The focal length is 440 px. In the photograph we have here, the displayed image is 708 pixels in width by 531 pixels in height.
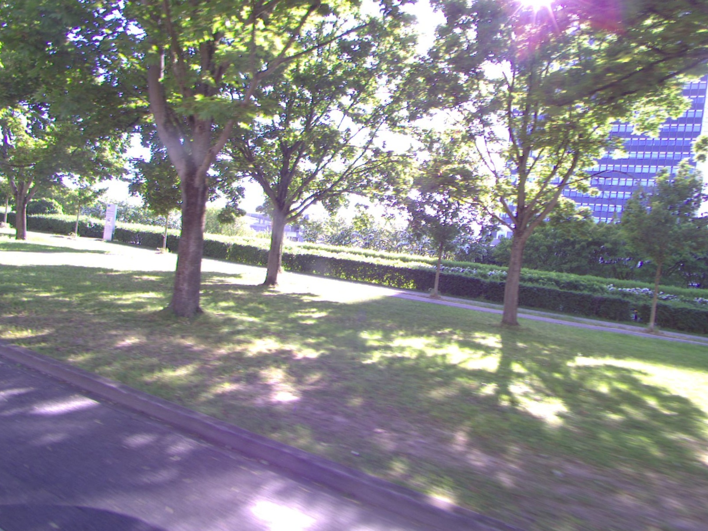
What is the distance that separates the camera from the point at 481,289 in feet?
85.7

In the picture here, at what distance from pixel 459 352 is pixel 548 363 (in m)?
1.75

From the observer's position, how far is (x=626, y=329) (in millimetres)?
19475

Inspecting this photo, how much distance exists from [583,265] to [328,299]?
2718 cm

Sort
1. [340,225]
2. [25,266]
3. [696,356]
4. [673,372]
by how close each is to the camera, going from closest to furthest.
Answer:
[673,372]
[696,356]
[25,266]
[340,225]

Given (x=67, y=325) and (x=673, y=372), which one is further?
(x=673, y=372)

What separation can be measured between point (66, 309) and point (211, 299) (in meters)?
4.62

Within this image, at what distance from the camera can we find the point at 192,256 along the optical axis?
8.34 meters

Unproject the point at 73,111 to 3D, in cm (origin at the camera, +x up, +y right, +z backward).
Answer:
(240, -453, -734)

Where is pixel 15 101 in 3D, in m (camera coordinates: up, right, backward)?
(3.18, -6.81, -9.19)

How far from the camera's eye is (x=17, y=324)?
6.72 m

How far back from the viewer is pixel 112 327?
7036 millimetres

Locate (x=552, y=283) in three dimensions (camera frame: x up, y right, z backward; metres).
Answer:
(-1.18, 13.19, -28.51)

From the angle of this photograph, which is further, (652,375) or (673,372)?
(673,372)

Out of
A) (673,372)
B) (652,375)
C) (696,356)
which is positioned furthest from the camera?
(696,356)

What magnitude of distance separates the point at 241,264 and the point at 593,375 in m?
27.8

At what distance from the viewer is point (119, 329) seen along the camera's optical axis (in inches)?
276

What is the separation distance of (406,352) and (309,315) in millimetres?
4150

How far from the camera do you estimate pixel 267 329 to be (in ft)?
27.3

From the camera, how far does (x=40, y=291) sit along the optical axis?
9894mm

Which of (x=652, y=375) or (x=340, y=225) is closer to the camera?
(x=652, y=375)

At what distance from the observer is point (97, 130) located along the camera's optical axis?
9.74m

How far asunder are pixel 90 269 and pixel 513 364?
15.6 meters
